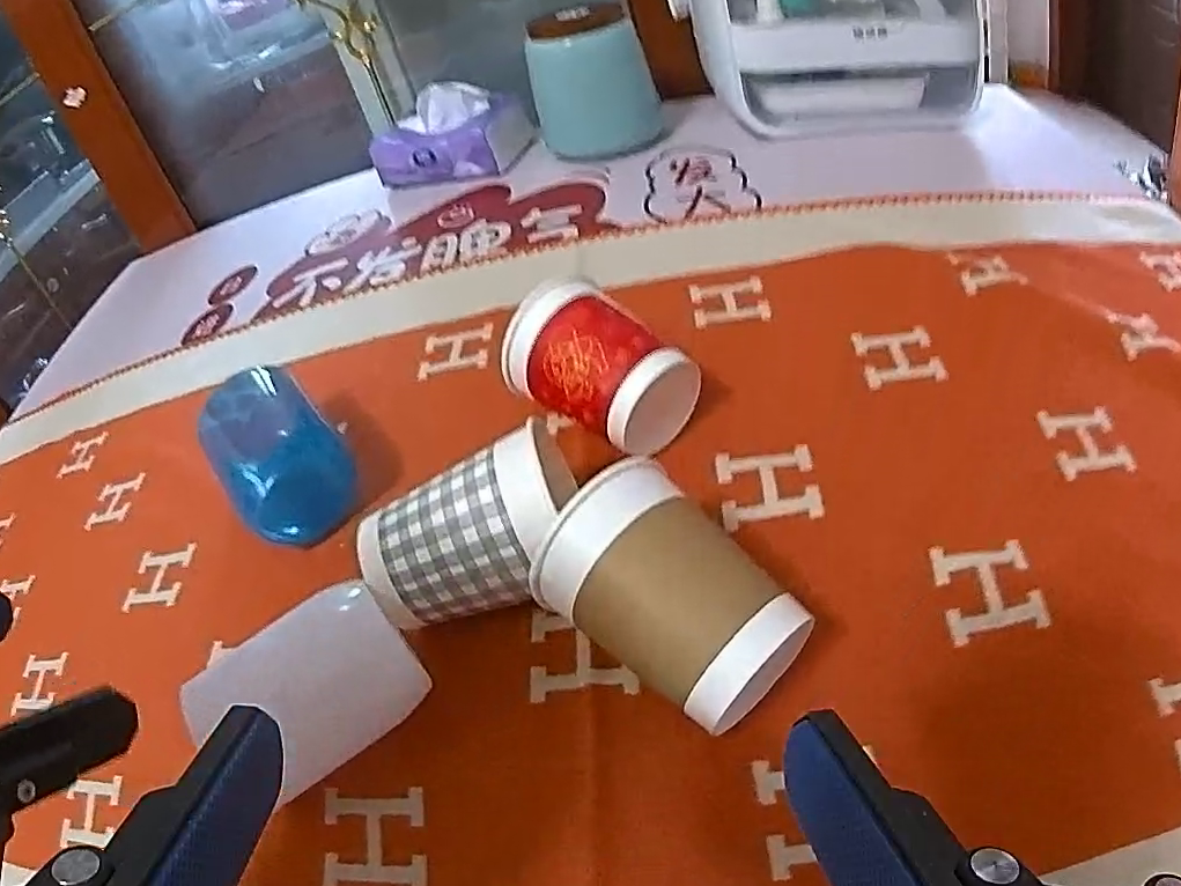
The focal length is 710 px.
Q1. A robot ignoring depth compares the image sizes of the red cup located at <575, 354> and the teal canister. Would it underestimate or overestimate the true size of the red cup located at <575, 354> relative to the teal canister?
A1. Overestimate

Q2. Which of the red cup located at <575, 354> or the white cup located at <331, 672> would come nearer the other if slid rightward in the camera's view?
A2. The white cup

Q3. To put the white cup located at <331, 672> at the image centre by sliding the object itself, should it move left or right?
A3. Right

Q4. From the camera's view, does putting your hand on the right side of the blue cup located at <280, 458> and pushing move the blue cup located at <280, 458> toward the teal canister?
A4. No

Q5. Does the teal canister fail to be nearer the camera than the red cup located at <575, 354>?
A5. Yes

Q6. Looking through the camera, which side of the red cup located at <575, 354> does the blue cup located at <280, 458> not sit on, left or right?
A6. Right

